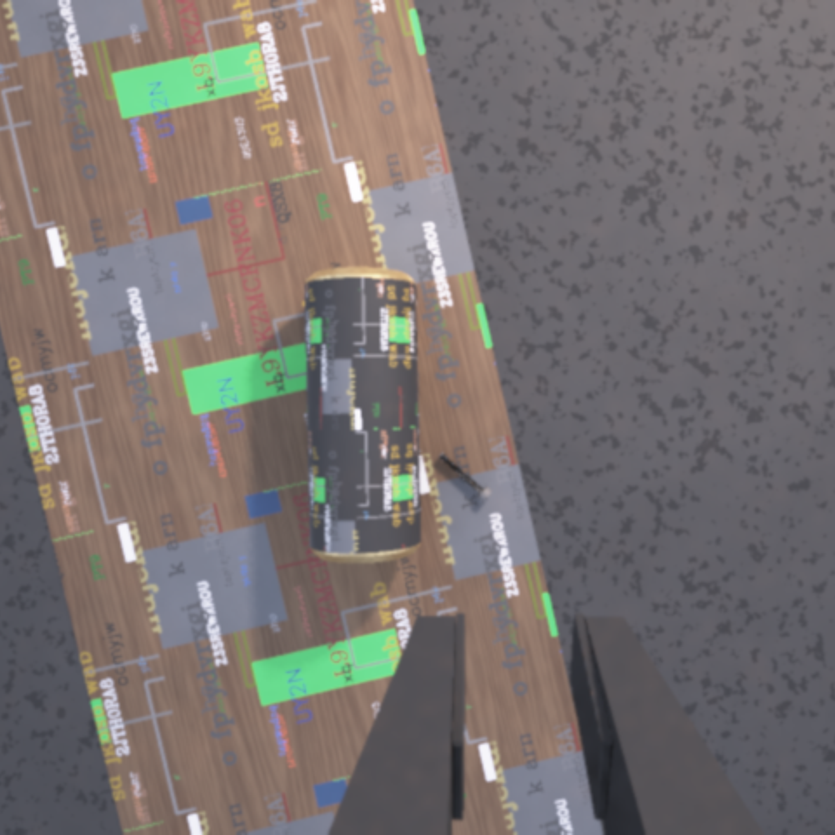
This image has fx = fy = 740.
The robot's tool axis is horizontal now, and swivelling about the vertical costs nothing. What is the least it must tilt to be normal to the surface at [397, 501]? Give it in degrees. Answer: Approximately 49°.
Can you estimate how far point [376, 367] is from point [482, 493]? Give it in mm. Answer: Approximately 90 mm.
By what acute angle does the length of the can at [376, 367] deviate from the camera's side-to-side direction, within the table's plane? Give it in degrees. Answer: Approximately 89°.
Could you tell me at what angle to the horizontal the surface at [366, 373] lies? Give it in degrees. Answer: Approximately 11°.
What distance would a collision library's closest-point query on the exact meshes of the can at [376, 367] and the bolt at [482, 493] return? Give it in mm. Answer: Approximately 15 mm.
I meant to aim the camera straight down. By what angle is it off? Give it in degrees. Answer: Approximately 3°.
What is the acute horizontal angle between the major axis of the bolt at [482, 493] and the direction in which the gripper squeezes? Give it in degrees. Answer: Approximately 42°.
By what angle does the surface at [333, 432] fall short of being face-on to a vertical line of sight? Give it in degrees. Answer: Approximately 25°.
